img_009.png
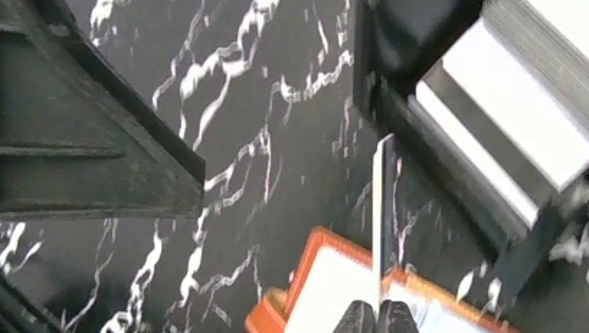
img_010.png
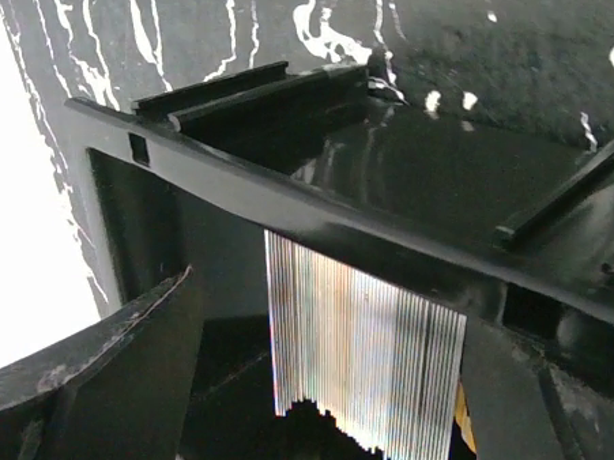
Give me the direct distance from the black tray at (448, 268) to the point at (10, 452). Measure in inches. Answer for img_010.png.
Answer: 2.5
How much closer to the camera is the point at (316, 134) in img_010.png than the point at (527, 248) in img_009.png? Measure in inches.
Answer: 2.6
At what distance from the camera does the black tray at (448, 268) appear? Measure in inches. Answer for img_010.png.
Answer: 3.6
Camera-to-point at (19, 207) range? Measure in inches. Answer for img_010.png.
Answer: 16.7
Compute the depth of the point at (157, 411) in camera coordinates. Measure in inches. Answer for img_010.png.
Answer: 4.6
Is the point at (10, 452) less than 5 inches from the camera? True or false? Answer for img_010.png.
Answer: True
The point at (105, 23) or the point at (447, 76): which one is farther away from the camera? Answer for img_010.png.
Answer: point at (105, 23)
